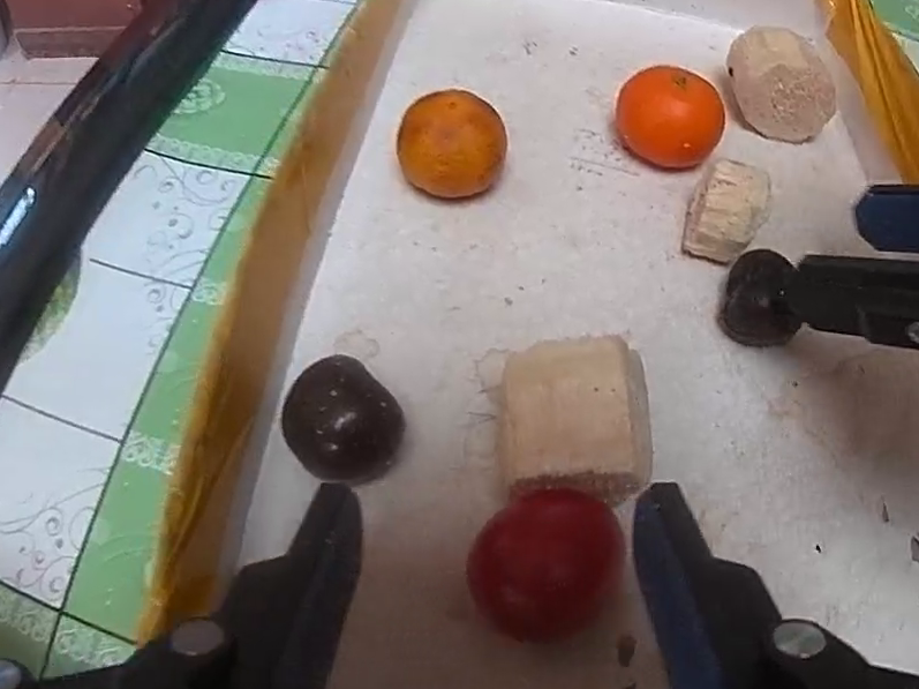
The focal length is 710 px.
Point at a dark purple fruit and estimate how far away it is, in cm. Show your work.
Location: (754, 308)
Endpoints: (750, 249), (763, 348)
Size in pixels = √((763 − 750)² + (348 − 249)²) = 100 px
Real size ≈ 2.7 cm
Depth = focal length × real size ÷ size in pixels = 710 × 2.7 ÷ 100 = 19.2 cm
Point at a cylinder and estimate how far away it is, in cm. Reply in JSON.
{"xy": [783, 83], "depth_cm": 22.6}
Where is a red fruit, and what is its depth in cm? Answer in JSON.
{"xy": [547, 562], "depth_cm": 12.5}
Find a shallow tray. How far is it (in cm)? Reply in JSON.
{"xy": [322, 170], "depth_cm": 18.5}
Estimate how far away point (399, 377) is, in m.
0.174
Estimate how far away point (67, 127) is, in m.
0.214
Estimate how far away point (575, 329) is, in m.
0.188
